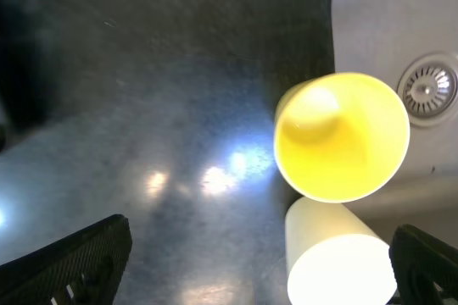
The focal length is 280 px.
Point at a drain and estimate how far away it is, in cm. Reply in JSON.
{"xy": [435, 84], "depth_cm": 24.0}
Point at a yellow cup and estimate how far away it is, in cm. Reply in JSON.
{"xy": [343, 127], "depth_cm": 22.3}
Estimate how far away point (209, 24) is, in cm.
21.5
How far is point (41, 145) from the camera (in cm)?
23.2
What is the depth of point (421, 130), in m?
0.250
